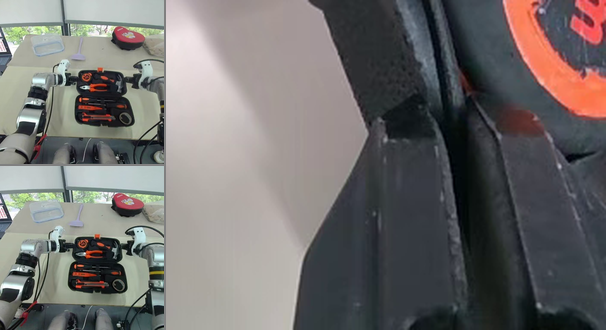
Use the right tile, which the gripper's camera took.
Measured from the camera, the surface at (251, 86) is 146 millimetres away.
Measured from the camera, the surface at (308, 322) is 64 millimetres away.
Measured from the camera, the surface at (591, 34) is 115 millimetres away.
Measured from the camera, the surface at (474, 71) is 99 millimetres away.
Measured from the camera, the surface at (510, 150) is 79 millimetres away.
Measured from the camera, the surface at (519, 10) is 104 millimetres away.
